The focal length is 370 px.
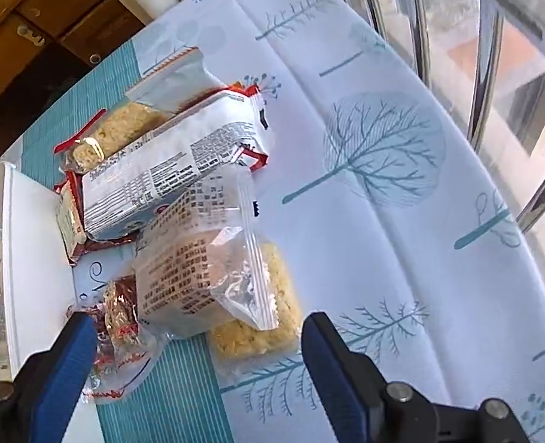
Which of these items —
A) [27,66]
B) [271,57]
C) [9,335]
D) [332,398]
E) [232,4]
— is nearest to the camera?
[332,398]

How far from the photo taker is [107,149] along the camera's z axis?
278 millimetres

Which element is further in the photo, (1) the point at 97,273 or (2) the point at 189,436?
(1) the point at 97,273

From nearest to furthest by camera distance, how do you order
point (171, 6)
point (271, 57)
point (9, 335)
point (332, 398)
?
point (332, 398)
point (9, 335)
point (271, 57)
point (171, 6)

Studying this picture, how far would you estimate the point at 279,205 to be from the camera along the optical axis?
268 mm

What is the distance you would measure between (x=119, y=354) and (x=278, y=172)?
18.4 cm

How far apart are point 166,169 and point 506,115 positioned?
0.657 meters

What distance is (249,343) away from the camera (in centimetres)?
21.3

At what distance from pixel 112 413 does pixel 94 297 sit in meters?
0.110

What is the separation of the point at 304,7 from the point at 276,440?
1.212 feet

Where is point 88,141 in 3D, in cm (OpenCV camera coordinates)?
(-15.4, -6.9, 27.8)

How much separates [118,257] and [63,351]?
0.799 feet

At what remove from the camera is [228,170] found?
23.1 centimetres

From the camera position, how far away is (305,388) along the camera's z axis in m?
0.221

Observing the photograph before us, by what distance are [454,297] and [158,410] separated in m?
0.228

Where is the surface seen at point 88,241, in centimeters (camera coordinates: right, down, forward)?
(-16.5, 1.9, 30.0)

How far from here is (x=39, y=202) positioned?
1.029 feet

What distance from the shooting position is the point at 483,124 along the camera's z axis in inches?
13.82

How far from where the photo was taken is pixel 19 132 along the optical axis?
1.138 metres

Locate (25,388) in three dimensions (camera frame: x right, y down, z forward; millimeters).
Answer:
(-55, 40, 64)

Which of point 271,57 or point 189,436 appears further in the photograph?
point 271,57

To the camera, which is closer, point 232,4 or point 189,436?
point 189,436

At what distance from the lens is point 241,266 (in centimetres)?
19.8
